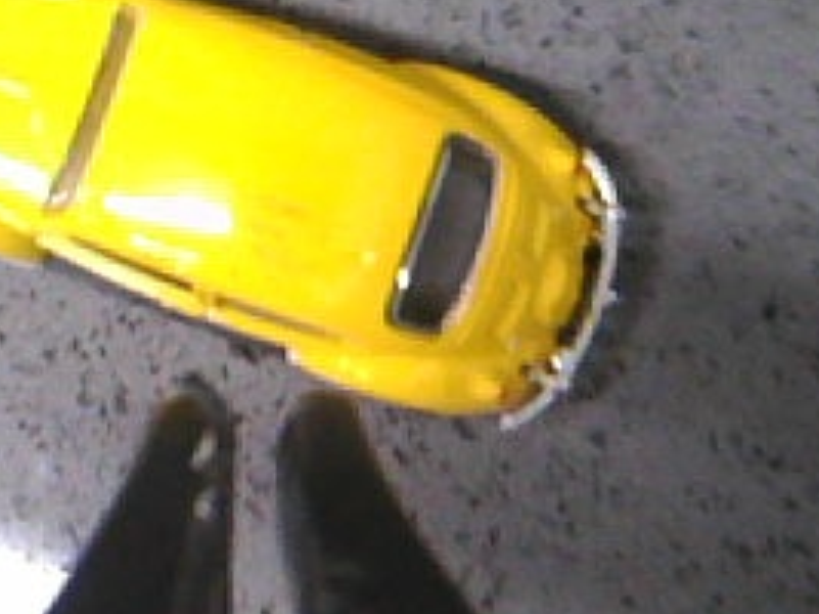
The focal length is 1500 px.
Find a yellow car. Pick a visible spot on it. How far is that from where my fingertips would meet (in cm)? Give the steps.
Where the fingertips would meet: pixel (247, 504), depth ≈ 11.7 cm
Yellow car: pixel (366, 213), depth ≈ 19.7 cm
Forward = object depth - fingertip depth = 19.7 - 11.7 = 8.0 cm
Right of the fingertips ≈ 1.6 cm
Down from the fingertips ≈ -1.6 cm
Straight-line distance = √(forward² + right² + down²) = √(8.0² + 1.6² + (-1.6)²) = 8.3 cm
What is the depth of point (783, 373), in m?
0.220
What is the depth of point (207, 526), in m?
0.094
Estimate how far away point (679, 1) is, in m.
0.230
